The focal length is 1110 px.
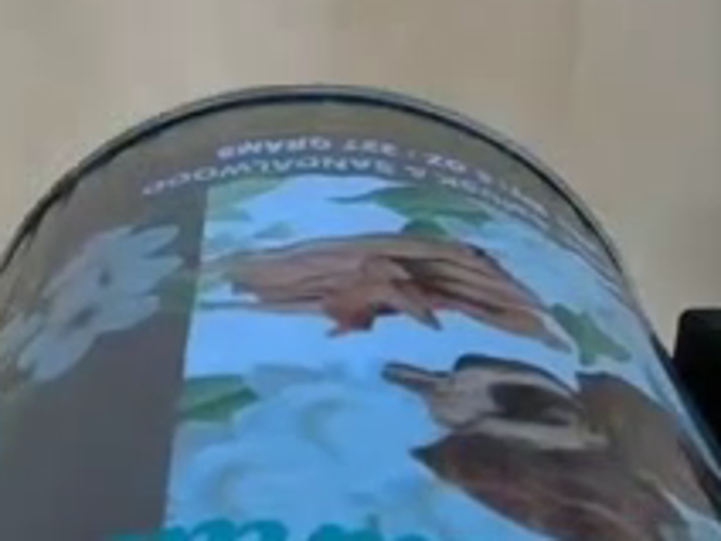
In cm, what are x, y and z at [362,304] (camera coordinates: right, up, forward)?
(0.0, -0.2, 7.7)

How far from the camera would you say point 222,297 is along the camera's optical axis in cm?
7.8

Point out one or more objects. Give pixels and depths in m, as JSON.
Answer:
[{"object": "silvery cup", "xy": [375, 433], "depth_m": 0.067}]

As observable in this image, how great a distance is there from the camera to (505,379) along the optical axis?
75mm

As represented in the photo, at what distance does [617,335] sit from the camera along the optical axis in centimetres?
8.9

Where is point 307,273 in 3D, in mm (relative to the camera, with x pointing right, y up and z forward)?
(-4, 0, 80)

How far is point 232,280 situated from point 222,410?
0.013m

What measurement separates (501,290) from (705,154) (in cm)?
14.5

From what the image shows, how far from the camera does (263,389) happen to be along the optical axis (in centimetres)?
7.0

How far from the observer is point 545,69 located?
0.211 metres

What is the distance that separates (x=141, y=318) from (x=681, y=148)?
0.522 feet

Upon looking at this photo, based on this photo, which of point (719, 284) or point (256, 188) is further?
point (719, 284)

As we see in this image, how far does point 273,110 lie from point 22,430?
41 mm

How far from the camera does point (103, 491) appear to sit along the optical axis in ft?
0.213

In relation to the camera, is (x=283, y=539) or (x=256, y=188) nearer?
(x=283, y=539)

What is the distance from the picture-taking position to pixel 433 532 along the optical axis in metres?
0.062

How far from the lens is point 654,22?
0.677 feet

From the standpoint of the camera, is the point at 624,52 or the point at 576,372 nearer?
the point at 576,372
